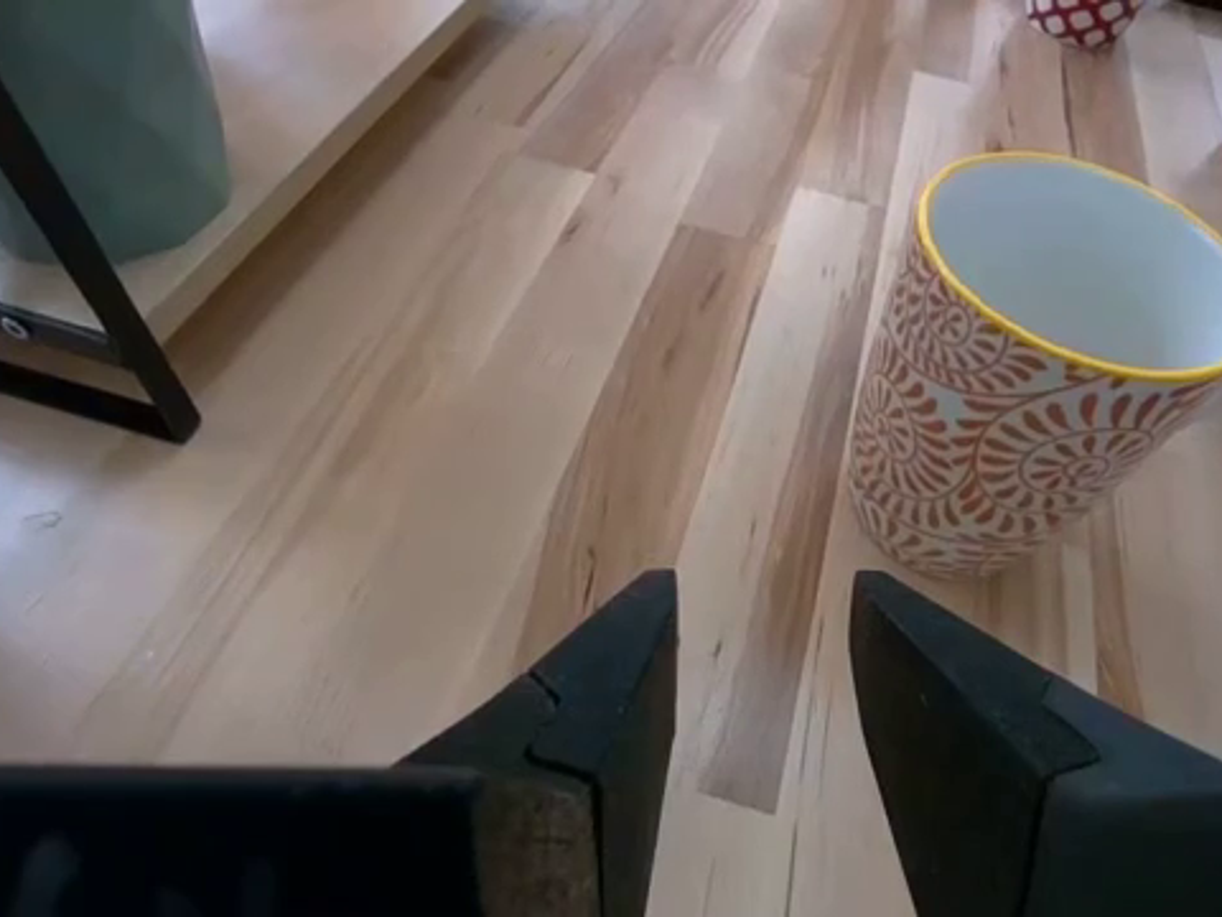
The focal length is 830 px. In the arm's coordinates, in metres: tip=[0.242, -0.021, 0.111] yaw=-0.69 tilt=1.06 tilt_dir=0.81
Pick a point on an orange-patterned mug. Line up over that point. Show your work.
Orange-patterned mug: at (1039, 357)
Going straight down, the gripper lands at: (681, 865)
Offset right in the picture ≈ 0.067 m
Offset up in the picture ≈ 0.077 m
Picture right, in the arm's axes = (cos(yaw), sin(yaw)) = (cos(-0.69), sin(-0.69)) = (0.771, -0.637)
Picture up, in the arm's axes = (-sin(yaw), cos(yaw)) = (0.637, 0.771)
Move = offset right × picture right + offset up × picture up = 0.067 × (0.771, -0.637) + 0.077 × (0.637, 0.771) = (0.101, 0.017) m
Goal = tip + move = (0.242, -0.021) + (0.101, 0.017) = (0.343, -0.004) m
Length of the move = √(0.101² + 0.017²) = 0.102 m
Lined up already (within 0.02 m)? 0.102 ≥ 0.02, so no
